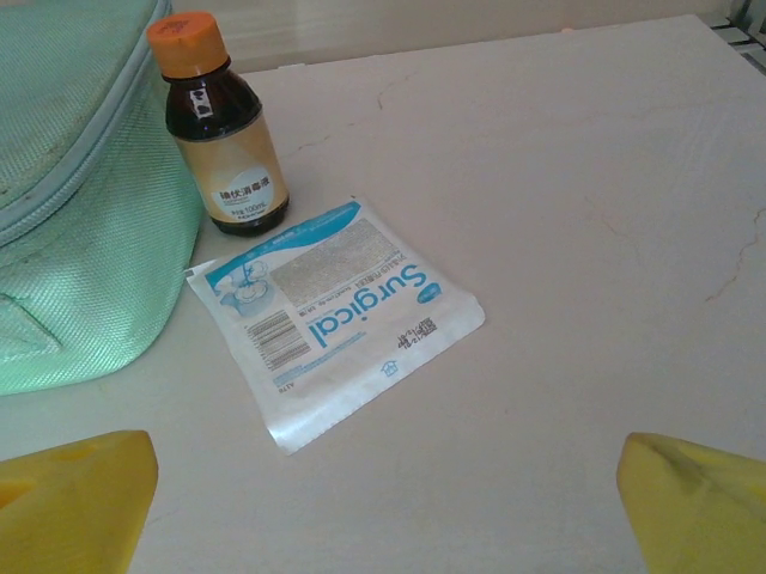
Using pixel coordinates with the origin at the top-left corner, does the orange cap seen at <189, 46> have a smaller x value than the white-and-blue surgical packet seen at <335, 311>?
yes
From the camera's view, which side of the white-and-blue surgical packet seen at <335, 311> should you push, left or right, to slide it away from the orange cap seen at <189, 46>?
left
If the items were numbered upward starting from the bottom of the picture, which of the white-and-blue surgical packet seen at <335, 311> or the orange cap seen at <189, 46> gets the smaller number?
the white-and-blue surgical packet
